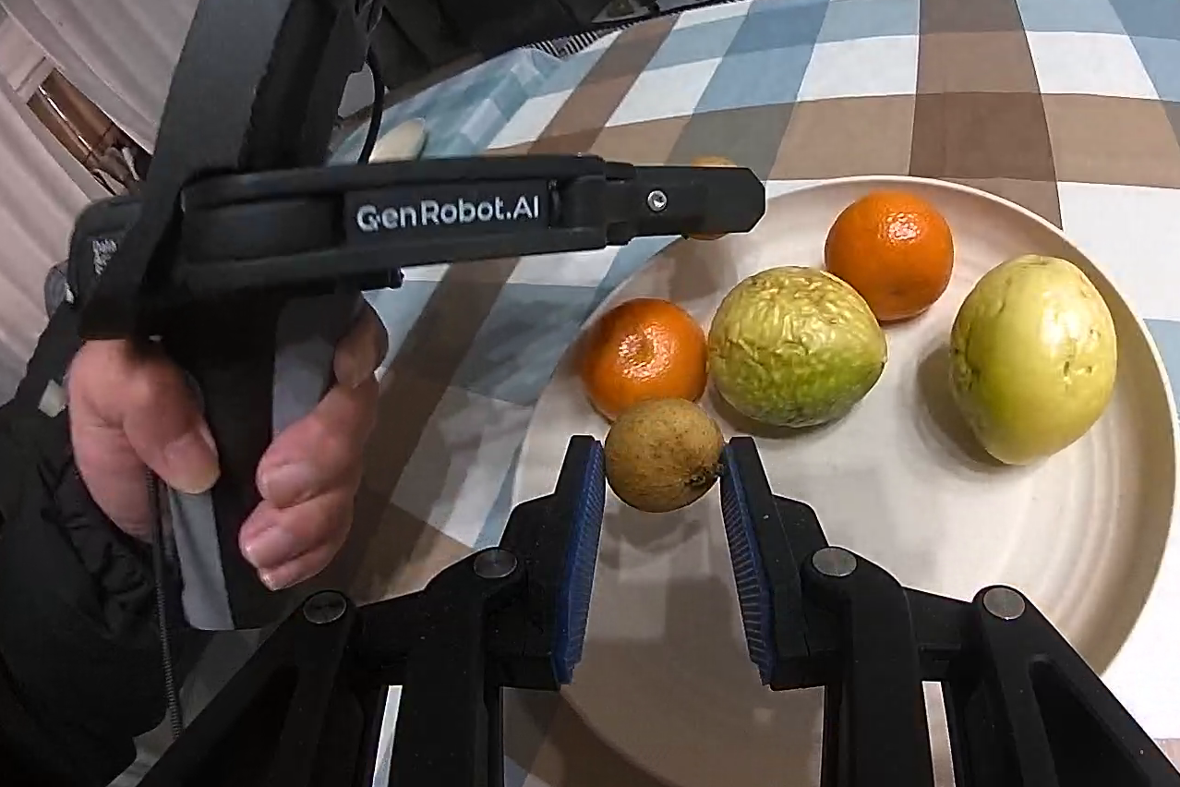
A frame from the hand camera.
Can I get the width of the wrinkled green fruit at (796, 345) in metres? Something like 0.050 m.
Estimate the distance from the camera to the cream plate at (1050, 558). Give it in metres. Approximately 0.113 m.
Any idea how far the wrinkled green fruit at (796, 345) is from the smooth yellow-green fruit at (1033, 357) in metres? That's roughly 0.060 m.
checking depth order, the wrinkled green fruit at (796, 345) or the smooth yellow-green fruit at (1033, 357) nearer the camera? Going with the smooth yellow-green fruit.
